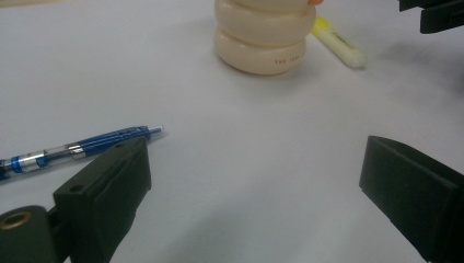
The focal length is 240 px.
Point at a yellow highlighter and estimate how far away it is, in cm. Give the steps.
Location: (348, 53)
Opposite edges: (332, 51), (344, 38)
Span in the image = √((344 − 332)² + (51 − 38)²) = 18 px
Physical span ≈ 2.2 cm
Depth = focal length × physical span / span in the image = 240 × 2.2 / 18 = 29.3 cm
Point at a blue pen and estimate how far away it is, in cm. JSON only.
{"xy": [34, 161], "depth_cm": 14.7}
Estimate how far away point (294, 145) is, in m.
0.190
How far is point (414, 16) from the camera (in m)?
0.428
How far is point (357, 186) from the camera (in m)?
0.170
